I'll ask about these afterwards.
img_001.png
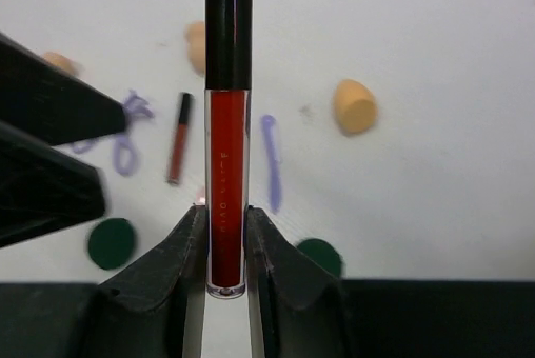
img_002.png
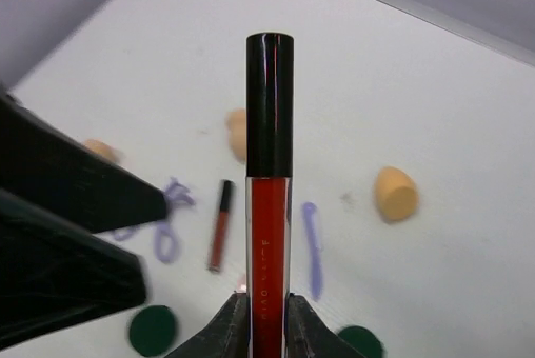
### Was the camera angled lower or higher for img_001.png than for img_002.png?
lower

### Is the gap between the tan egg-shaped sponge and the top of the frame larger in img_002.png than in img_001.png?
yes

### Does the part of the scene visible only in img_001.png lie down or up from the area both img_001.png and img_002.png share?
down

